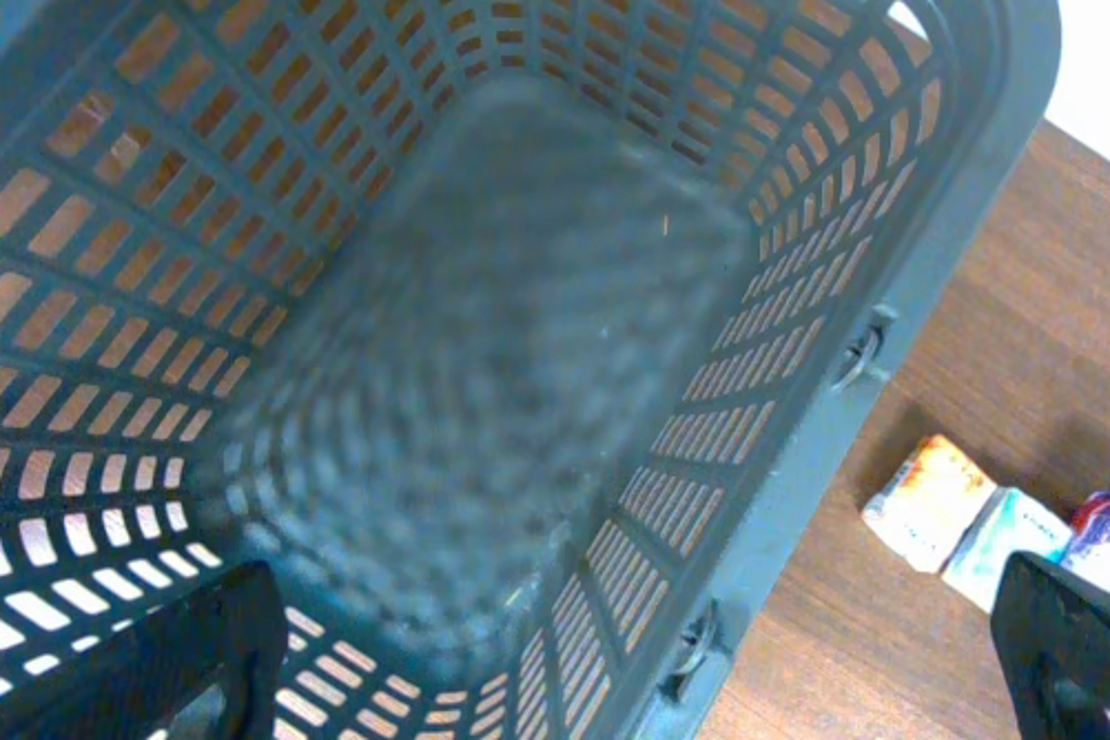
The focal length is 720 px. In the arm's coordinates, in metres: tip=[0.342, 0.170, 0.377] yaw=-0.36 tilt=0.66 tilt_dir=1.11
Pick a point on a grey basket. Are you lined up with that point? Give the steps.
Grey basket: pixel (453, 238)
Going straight down, the gripper lands at: (594, 511)
Error right in the image: about -0.096 m
Error up in the image: about 0.173 m
Image right, in the arm's axes = (cos(yaw), sin(yaw)) = (cos(-0.36), sin(-0.36)) = (0.936, -0.352)
Image up, in the arm's axes = (-sin(yaw), cos(yaw)) = (0.352, 0.936)
Move = error right * image right + error up * image up = -0.096 * (0.936, -0.352) + 0.173 * (0.352, 0.936) = (-0.029, 0.196) m
Goal = tip + move = (0.342, 0.170) + (-0.029, 0.196) = (0.313, 0.366) m
Length of the move = sqrt((-0.029)^2 + 0.196^2) = 0.198 m
Lined up (within 0.02 m)? 0.198 >= 0.02, so no
